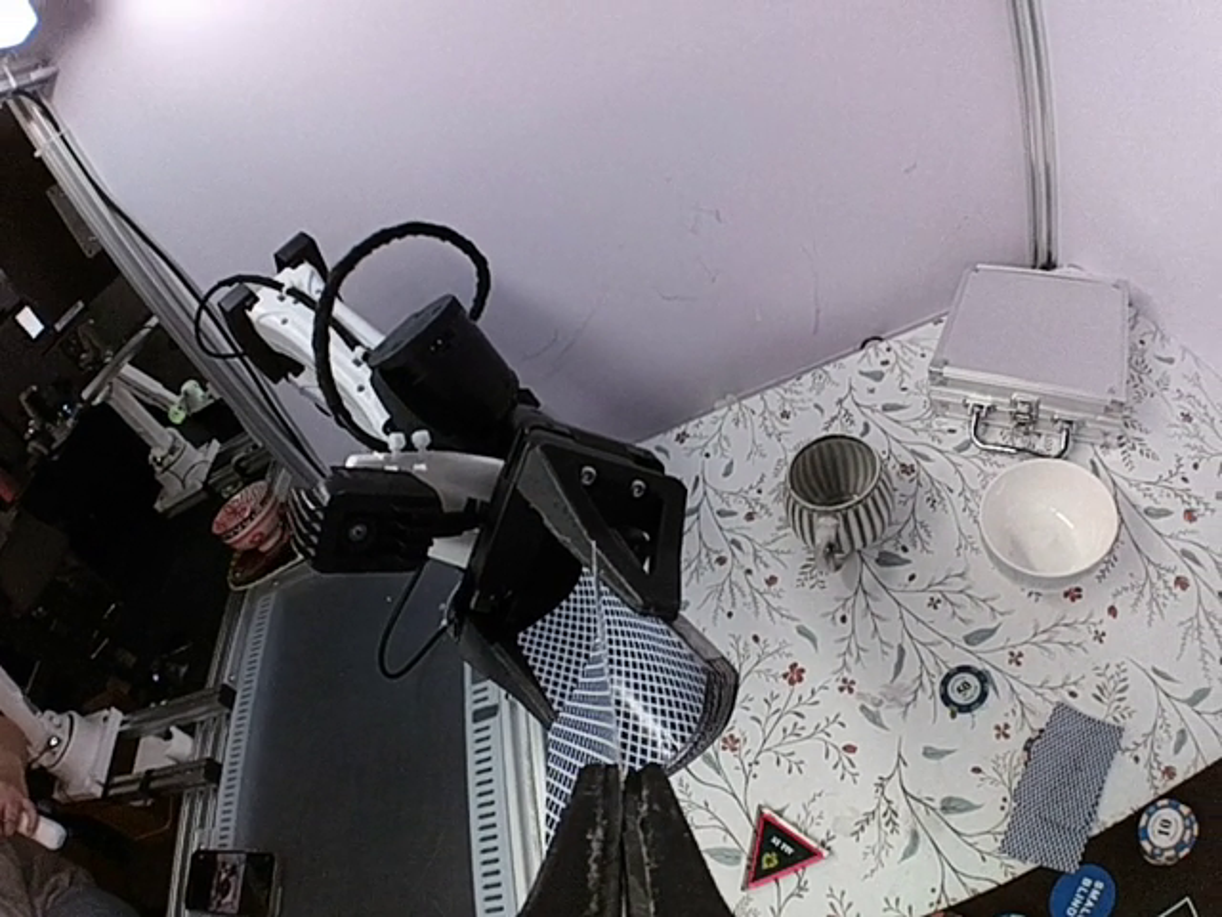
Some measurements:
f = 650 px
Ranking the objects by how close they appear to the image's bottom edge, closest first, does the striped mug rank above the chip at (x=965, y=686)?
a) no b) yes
a
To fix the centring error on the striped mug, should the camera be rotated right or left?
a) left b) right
b
